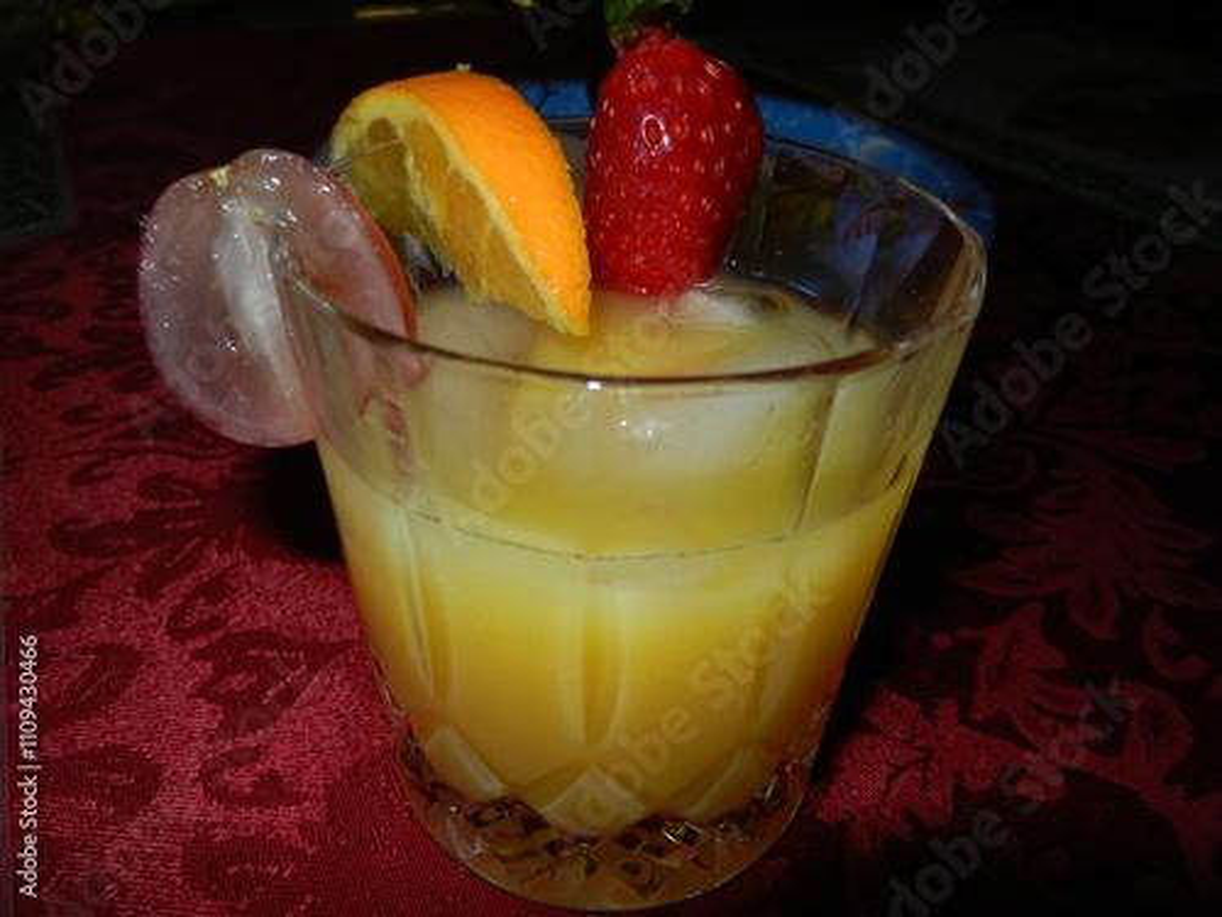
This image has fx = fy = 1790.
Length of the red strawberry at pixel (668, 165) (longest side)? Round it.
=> around 3 centimetres
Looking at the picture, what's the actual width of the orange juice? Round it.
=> around 8 centimetres
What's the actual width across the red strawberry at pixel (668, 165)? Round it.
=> around 2 centimetres
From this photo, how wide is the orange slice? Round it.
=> around 2 centimetres
